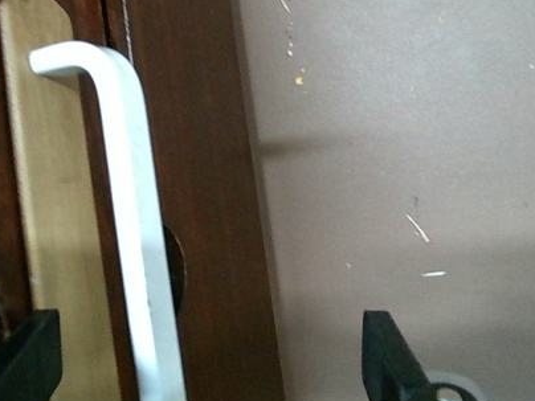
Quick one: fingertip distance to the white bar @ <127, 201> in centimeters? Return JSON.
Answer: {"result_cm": 5.2}
